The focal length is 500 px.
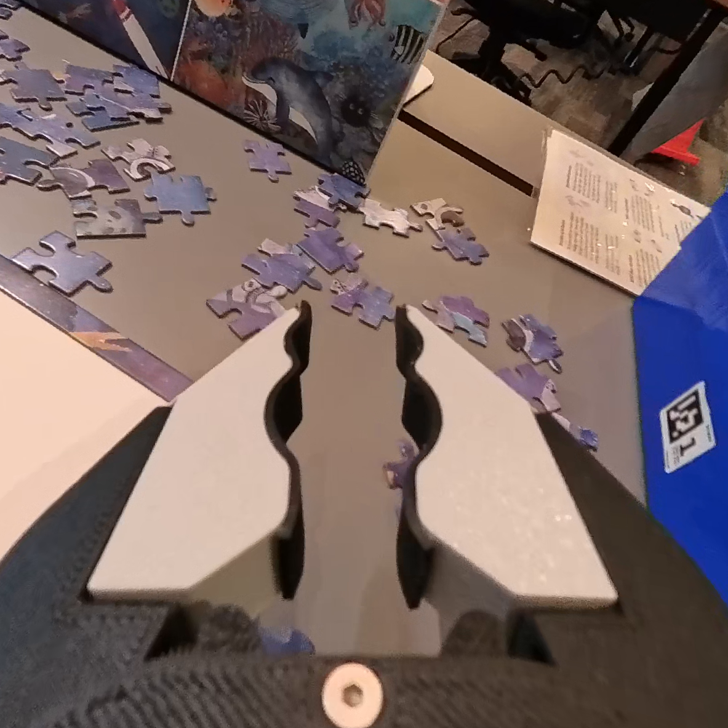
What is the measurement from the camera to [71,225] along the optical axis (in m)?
0.24

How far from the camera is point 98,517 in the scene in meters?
0.07

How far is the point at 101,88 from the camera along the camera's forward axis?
310mm

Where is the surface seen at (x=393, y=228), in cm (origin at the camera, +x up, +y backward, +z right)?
(8.9, -32.1, 1.9)

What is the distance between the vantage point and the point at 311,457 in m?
0.21

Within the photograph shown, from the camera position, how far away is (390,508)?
207mm

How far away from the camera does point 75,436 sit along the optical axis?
18.3cm

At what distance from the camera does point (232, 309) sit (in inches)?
9.47

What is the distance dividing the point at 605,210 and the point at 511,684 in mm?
454

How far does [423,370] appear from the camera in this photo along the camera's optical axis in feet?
0.34

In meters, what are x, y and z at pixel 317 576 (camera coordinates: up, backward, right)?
(-0.077, -0.182, -0.017)

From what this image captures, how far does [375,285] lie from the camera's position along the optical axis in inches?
11.18

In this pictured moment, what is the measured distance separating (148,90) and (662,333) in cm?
36.2

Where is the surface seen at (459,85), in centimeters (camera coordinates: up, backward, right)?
(28.5, -49.9, 9.7)
